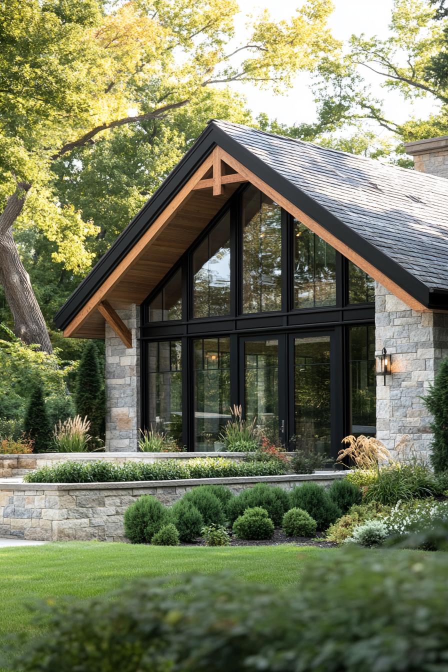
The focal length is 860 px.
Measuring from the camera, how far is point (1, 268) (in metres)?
25.3

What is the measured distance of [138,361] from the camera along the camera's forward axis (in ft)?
58.4

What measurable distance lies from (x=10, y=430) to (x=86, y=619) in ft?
49.1

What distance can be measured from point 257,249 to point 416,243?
337 cm

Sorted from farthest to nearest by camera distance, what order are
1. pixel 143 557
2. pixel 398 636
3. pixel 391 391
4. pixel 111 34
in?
pixel 111 34 > pixel 391 391 > pixel 143 557 > pixel 398 636

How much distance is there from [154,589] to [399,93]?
35062 millimetres

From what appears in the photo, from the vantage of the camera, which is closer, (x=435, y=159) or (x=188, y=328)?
(x=188, y=328)

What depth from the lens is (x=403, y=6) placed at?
34.8 m

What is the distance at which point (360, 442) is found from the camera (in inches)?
483

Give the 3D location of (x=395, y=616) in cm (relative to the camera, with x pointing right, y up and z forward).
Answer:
(40, -66, 201)

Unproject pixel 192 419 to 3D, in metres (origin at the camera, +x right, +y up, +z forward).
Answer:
(-0.63, -1.64, 16.97)

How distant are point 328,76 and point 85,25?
1877 centimetres

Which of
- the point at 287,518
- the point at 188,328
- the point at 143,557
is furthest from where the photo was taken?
the point at 188,328

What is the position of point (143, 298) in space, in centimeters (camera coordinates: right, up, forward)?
(-168, 79, 1795)

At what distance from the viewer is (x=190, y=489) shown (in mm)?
11070

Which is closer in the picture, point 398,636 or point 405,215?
point 398,636

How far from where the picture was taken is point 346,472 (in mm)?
12570

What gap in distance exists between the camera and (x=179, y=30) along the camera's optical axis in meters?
29.4

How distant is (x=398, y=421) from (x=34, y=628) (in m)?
8.85

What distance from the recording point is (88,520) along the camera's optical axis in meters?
9.89

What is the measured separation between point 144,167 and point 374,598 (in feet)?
100

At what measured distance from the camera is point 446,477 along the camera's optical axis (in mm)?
10508

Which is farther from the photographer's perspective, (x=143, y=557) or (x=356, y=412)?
(x=356, y=412)
